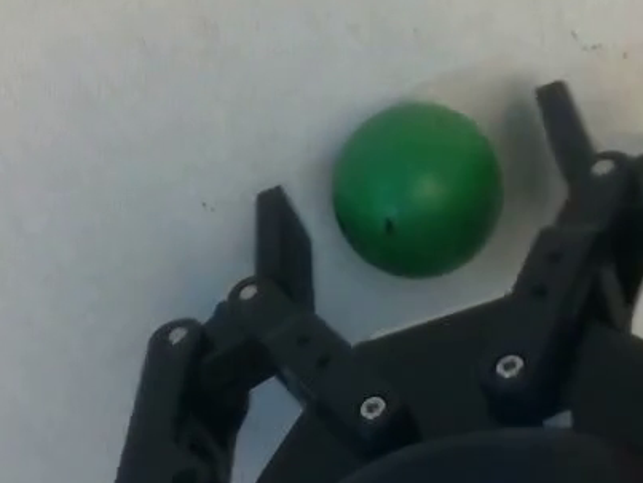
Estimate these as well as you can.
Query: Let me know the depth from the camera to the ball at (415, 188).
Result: 23.0cm.
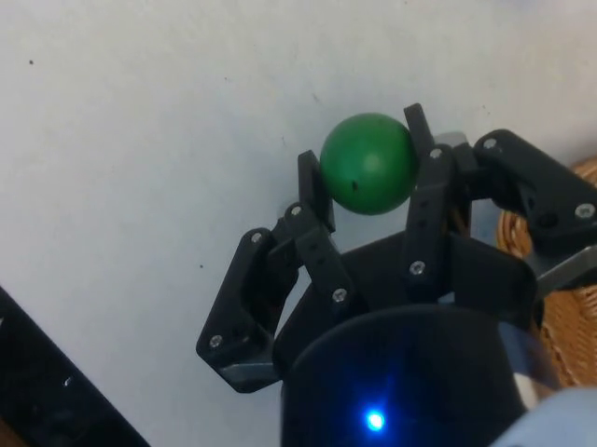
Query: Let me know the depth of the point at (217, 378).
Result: 51.4cm.
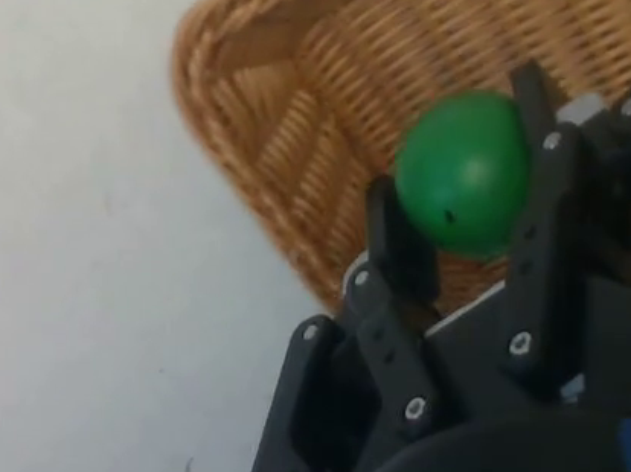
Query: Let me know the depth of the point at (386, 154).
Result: 38.5cm.
